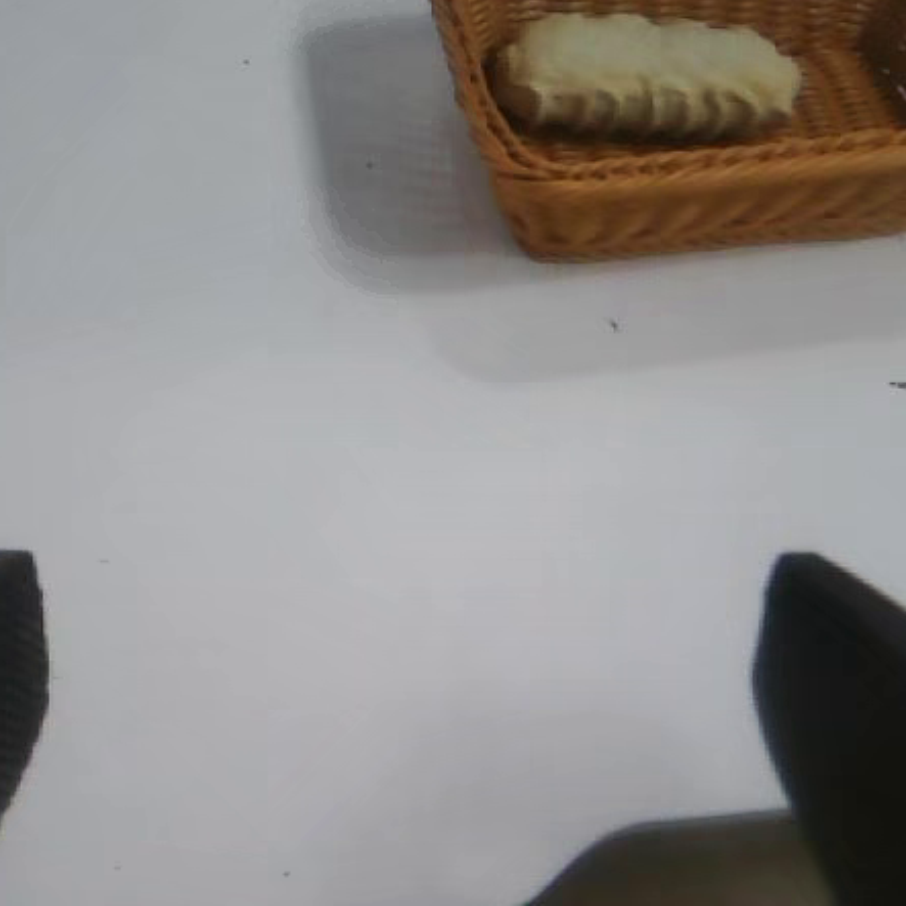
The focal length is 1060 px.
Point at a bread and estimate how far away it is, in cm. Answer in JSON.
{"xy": [647, 78], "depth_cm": 44.3}
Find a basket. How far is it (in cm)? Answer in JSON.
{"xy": [727, 211], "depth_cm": 40.8}
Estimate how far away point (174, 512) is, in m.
0.37
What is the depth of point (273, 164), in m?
0.47
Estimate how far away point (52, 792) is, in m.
0.31
